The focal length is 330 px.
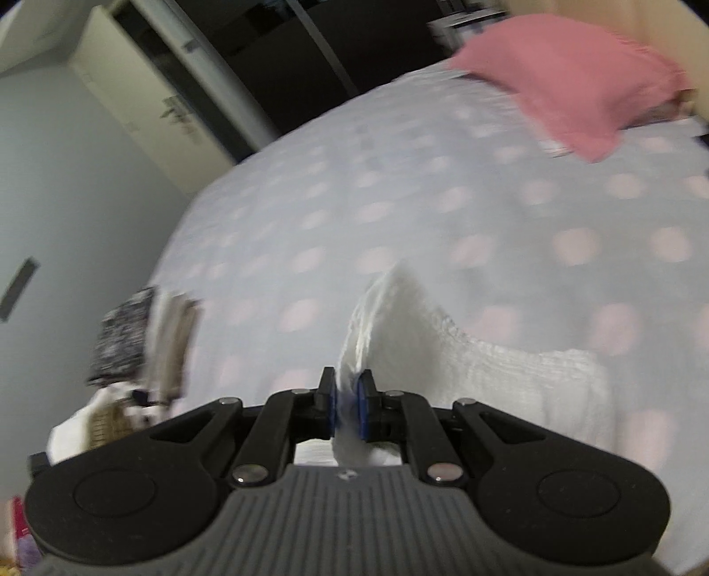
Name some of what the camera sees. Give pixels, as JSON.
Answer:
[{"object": "white garment", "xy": [443, 355]}]

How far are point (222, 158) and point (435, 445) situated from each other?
2.465 metres

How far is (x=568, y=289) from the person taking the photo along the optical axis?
0.388 meters

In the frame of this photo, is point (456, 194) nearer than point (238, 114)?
Yes

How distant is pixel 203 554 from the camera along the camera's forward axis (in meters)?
0.034

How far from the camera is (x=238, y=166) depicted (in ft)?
5.118

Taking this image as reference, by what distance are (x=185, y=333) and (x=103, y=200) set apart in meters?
1.725

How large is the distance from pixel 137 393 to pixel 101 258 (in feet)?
5.278

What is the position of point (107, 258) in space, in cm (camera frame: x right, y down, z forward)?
(-154.6, -26.3, 168.7)

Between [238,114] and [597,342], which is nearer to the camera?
[597,342]

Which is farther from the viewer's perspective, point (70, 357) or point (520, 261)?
point (70, 357)

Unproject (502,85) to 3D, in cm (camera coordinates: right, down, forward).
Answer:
(45.3, -64.0, 76.1)

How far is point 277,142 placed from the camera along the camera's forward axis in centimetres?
146.9

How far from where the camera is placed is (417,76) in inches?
46.16

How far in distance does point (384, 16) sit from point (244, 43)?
3.229 ft

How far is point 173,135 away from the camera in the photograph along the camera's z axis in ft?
6.333

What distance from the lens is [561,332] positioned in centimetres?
36.4

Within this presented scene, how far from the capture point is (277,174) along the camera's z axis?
45.54 inches
